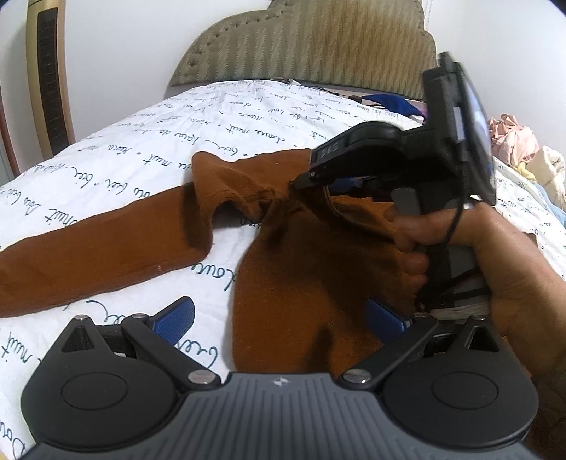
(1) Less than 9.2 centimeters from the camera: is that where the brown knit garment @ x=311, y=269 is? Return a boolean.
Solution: False
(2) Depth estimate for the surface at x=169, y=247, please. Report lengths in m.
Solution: Around 0.212 meters.
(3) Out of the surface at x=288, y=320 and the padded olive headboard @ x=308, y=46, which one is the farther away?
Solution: The padded olive headboard @ x=308, y=46.
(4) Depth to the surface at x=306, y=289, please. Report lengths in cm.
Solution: Around 19.9 centimeters.
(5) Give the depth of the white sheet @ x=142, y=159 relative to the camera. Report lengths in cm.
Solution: Around 29.6 centimeters.
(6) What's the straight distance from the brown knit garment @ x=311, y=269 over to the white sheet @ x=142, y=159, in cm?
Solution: Around 25.1 centimeters.
